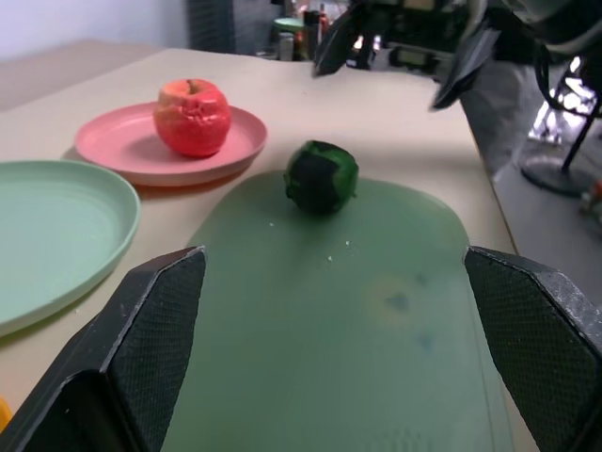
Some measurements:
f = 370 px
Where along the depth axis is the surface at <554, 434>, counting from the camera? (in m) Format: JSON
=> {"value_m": 0.066}
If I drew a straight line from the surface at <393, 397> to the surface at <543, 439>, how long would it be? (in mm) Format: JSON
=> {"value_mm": 128}
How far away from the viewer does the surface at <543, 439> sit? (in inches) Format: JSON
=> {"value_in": 2.7}
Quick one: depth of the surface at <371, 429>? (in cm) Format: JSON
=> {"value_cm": 17.4}
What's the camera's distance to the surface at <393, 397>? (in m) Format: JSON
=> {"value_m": 0.188}
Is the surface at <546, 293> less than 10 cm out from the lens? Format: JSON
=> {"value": true}
